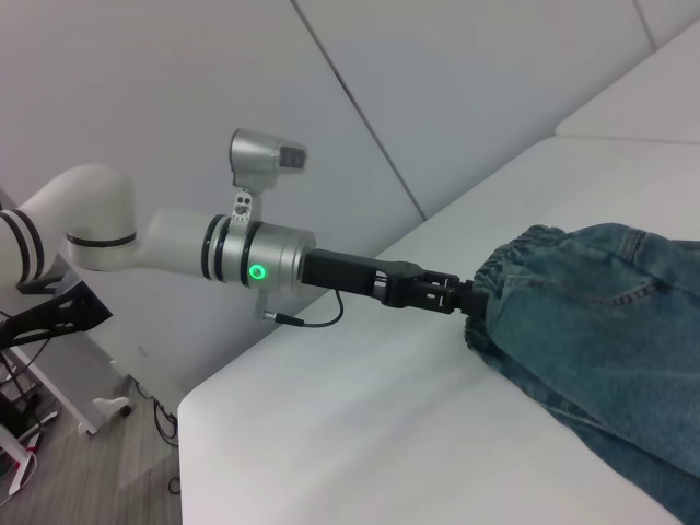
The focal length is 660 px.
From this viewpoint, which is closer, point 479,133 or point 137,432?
point 479,133

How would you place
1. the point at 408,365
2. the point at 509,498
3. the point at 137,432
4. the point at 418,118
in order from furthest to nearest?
the point at 137,432
the point at 418,118
the point at 408,365
the point at 509,498

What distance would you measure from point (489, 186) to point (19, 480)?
2.76 meters

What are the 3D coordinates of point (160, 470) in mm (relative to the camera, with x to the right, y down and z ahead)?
(-656, 689, 2224)

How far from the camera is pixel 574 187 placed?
0.71m

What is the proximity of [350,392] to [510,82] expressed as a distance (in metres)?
0.49

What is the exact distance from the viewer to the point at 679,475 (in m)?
0.35

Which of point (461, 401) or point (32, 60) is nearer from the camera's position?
point (461, 401)

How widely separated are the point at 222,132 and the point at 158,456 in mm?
1811

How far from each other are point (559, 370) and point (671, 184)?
9.88 inches

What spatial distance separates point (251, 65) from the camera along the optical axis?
0.79m

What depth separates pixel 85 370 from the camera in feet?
9.52

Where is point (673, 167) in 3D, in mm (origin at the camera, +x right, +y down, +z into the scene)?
(297, -91, 630)

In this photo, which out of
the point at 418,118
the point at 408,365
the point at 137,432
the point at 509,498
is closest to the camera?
the point at 509,498

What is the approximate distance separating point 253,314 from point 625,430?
576 millimetres

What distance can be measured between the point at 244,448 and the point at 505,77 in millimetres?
571

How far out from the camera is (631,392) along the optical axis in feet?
1.34

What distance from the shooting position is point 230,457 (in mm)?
650

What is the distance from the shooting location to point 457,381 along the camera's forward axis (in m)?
0.54

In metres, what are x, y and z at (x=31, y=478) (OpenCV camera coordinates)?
(-1.392, 0.916, 2.855)

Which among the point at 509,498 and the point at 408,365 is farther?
the point at 408,365

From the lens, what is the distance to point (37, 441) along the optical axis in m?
3.23

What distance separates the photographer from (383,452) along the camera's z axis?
20.31 inches
